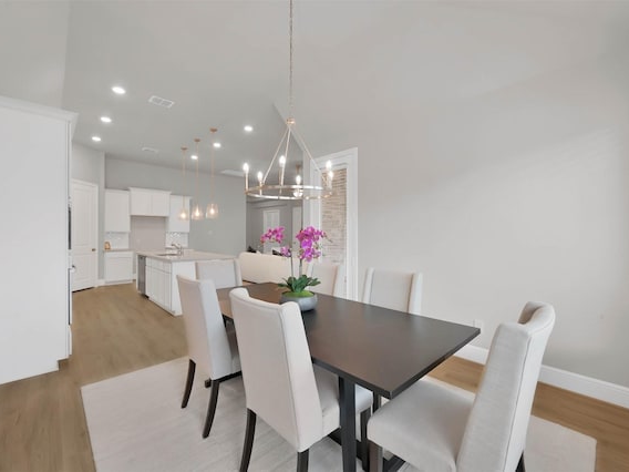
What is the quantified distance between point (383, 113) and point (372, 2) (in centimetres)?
123

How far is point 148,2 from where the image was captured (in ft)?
7.74

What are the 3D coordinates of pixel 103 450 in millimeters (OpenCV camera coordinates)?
(-1254, 1273, 1697)

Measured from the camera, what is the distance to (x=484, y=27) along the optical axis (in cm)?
233

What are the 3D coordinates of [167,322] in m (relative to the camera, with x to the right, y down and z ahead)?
(-2.10, 1.24, 4.09)

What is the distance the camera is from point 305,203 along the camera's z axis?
459 centimetres

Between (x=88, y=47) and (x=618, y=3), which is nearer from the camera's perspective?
(x=618, y=3)

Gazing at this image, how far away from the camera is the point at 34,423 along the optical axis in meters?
1.93

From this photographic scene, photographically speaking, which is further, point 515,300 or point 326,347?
point 515,300

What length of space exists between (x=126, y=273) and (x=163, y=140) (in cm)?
351

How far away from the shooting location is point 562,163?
2.41m

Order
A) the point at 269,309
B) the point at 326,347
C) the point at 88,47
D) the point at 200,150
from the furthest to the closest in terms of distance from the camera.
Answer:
1. the point at 200,150
2. the point at 88,47
3. the point at 326,347
4. the point at 269,309

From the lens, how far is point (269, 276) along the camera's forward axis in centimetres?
479

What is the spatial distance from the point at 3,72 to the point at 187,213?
3.27m

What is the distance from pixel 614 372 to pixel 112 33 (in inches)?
205

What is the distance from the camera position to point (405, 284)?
89.1 inches

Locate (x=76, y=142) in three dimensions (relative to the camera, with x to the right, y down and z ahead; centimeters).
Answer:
(-503, -198, 604)

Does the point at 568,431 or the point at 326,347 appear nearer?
the point at 326,347

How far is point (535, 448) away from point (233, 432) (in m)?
1.87

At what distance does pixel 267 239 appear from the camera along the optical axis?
2.12 metres

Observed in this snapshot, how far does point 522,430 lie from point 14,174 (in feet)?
12.8

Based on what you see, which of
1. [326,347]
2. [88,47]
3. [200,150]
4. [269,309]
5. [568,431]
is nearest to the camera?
[269,309]

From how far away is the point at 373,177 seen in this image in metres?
3.74
